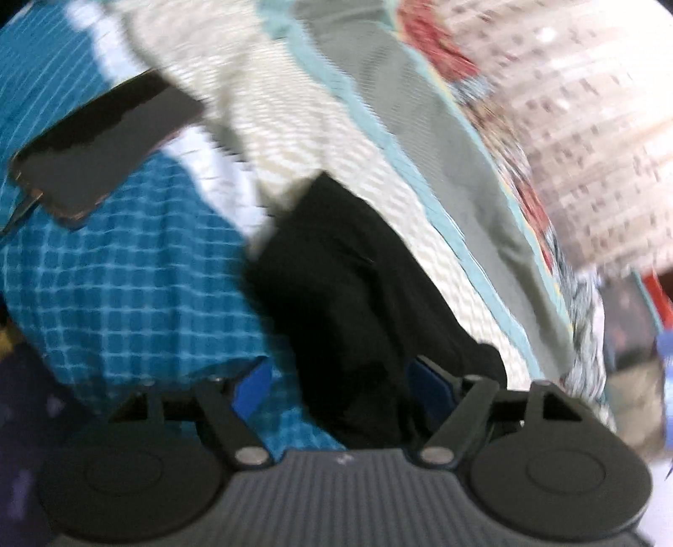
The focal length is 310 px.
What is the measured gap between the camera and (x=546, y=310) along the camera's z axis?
73.4cm

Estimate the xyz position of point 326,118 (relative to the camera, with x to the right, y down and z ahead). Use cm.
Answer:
(-2.3, -21.4, 35.3)

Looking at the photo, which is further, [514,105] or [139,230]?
[514,105]

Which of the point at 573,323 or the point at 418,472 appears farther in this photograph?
the point at 573,323

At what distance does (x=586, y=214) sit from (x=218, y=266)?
5.486 ft

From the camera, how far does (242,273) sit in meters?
0.178

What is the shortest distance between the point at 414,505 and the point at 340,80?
1.772ft

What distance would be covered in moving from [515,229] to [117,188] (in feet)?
2.487

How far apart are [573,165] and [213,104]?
1.498m

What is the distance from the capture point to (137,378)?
0.385 ft

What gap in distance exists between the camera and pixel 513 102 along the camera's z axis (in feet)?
3.283

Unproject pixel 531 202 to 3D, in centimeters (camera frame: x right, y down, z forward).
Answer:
(70.2, -33.0, 100.5)

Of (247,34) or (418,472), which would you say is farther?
(247,34)

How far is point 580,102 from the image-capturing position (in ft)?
2.834

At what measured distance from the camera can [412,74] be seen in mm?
541

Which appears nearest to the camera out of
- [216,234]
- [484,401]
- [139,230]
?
[484,401]

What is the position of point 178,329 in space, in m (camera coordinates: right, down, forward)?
(-0.081, 0.019, 0.138)

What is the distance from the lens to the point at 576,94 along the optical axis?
85.0 centimetres

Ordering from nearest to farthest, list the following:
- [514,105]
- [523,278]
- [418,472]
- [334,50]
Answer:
[418,472], [334,50], [523,278], [514,105]

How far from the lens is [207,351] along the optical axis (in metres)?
0.146

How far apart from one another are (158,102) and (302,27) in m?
0.394

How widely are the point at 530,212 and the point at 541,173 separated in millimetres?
367

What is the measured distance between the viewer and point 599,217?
1162 millimetres
